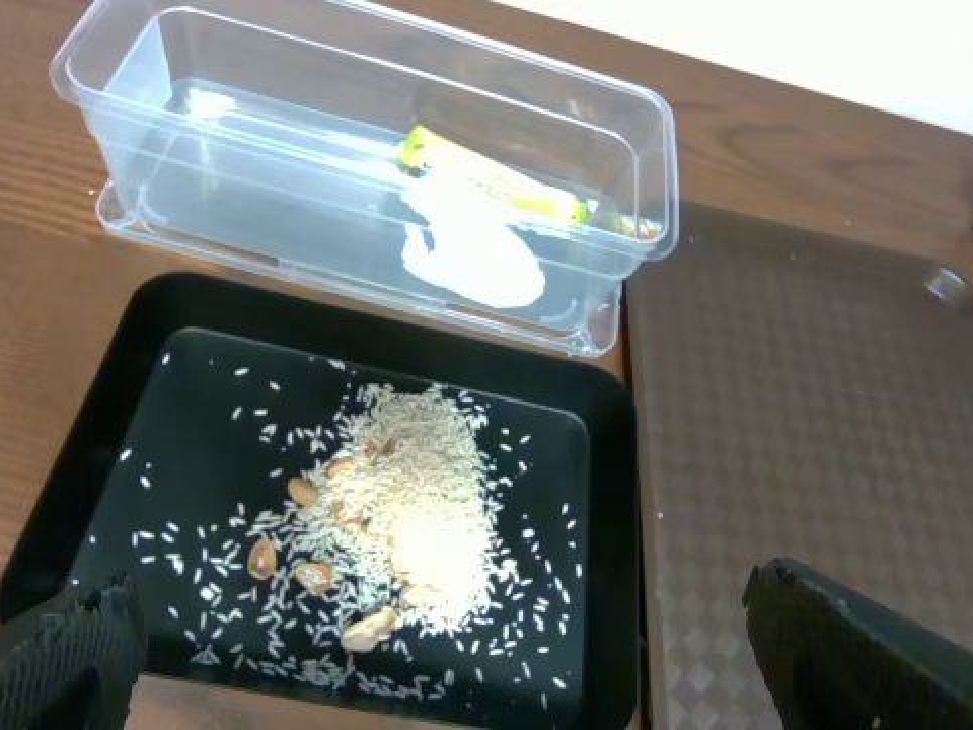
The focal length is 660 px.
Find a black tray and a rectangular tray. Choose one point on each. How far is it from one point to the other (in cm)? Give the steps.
Black tray: pixel (203, 321), depth ≈ 36.6 cm
Rectangular tray: pixel (848, 455), depth ≈ 42.2 cm
Gap across the image ≈ 40.4 cm
Depth gap = 42.2 − 36.6 = 5.6 cm
Total distance = √(gap across the image² + depth gap²) = √(40.4² + 5.6²) = 40.8 cm
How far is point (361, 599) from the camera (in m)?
0.320
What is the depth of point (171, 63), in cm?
40.8
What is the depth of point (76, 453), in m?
0.302
